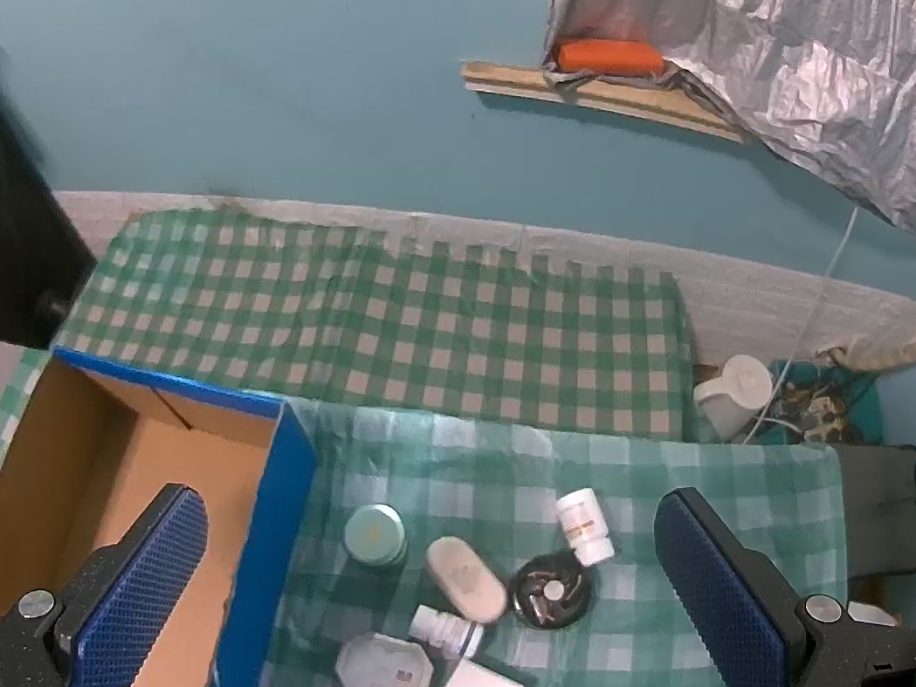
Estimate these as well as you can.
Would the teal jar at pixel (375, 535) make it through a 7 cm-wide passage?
Yes.

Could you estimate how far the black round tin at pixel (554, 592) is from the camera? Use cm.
Around 35.0 cm.

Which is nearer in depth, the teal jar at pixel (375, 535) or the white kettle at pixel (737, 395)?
The teal jar.

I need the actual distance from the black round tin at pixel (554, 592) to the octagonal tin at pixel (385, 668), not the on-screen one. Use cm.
Around 13.2 cm.

